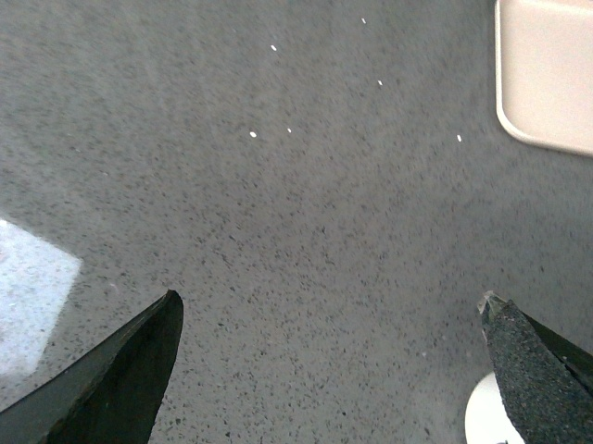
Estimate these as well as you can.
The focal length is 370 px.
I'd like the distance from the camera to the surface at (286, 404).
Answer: 9.9 inches
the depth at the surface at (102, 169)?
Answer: 12.3 inches
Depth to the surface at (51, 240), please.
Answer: 11.2 inches
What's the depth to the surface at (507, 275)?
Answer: 11.7 inches
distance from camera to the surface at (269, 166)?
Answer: 12.7 inches
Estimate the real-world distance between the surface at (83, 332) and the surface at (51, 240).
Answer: 3.2 inches
